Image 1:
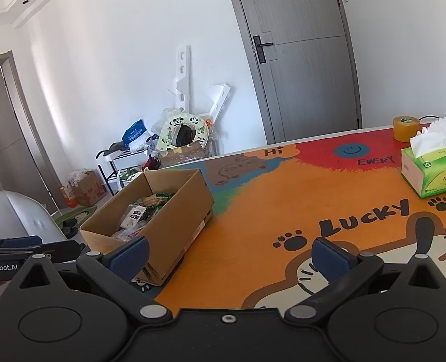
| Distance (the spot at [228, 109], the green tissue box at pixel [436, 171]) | 186 centimetres |
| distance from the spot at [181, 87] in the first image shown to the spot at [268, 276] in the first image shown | 186 centimetres |
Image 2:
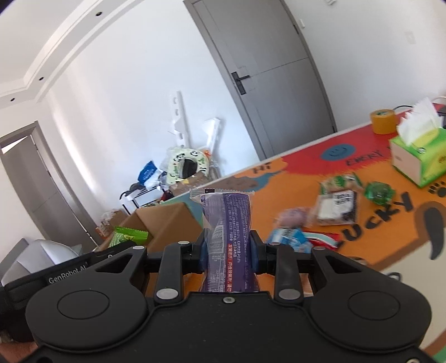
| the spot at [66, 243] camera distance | 205 centimetres |
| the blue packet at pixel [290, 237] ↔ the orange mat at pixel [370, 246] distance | 11 centimetres |
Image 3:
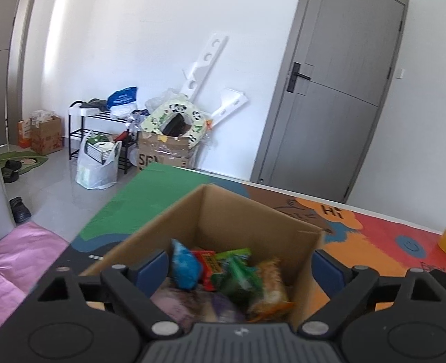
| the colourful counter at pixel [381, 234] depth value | 49 centimetres |
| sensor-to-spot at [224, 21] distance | 159 centimetres |
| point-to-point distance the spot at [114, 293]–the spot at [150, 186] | 42 centimetres |
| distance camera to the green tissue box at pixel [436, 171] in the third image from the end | 32 centimetres |
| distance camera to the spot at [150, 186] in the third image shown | 48 centimetres |
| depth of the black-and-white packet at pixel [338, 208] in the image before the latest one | 28 centimetres |
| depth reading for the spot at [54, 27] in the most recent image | 170 centimetres |
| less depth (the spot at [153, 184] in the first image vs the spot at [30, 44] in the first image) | The spot at [153, 184] in the first image |
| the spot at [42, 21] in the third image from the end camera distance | 178 centimetres |
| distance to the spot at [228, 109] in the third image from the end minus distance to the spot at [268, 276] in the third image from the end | 173 centimetres |
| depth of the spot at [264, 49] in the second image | 159 centimetres |
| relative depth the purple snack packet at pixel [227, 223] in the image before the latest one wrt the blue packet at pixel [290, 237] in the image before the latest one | -14 centimetres |
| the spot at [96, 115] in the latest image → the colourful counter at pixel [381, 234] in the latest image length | 203 centimetres |
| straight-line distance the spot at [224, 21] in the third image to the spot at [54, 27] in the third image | 164 centimetres |
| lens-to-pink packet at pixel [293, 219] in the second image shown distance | 31 centimetres |
